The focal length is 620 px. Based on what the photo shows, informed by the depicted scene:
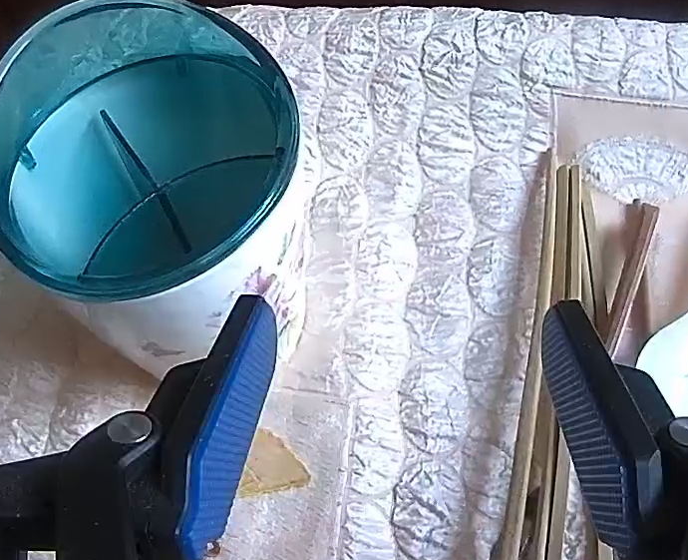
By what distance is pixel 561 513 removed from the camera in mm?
227

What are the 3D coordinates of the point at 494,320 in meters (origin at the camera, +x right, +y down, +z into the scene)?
(0.069, 0.020, 0.279)

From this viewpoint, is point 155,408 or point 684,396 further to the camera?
point 684,396

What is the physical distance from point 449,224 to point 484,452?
0.390 ft

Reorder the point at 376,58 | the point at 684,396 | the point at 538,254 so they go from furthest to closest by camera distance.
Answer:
1. the point at 376,58
2. the point at 538,254
3. the point at 684,396

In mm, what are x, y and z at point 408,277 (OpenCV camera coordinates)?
(31, -1, 298)

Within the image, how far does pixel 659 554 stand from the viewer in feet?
0.218

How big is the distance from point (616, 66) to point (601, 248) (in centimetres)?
10.3

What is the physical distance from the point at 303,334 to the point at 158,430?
20.3 centimetres

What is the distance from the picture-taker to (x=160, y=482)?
80mm

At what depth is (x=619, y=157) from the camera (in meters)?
0.303

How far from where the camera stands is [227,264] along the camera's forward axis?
18.8 cm

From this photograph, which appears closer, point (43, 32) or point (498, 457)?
point (43, 32)

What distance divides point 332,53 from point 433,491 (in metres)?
0.233

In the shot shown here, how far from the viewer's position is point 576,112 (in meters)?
0.307

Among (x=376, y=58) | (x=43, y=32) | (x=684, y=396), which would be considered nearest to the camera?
(x=43, y=32)

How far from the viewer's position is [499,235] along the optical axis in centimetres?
30.1

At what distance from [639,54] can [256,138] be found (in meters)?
0.219

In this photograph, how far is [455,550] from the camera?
0.227m

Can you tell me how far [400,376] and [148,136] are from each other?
0.495 feet

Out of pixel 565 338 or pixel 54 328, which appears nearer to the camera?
pixel 565 338

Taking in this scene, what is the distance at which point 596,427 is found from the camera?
85 millimetres

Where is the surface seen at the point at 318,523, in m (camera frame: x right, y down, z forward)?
(-0.012, 0.101, 0.240)
